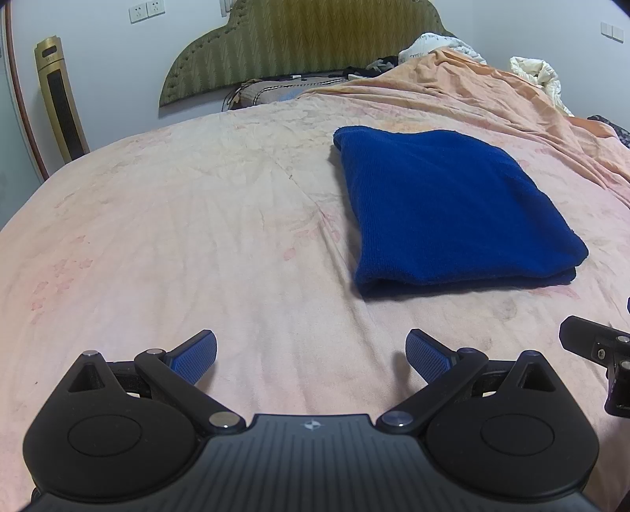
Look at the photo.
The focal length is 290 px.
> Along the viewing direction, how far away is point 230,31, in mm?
approximately 1054 mm
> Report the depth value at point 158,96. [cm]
approximately 112.5 cm
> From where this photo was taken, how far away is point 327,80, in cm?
approximately 115.3 cm
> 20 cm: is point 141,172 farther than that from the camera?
yes
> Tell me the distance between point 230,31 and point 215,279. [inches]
approximately 55.9 in
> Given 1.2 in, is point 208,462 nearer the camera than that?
no
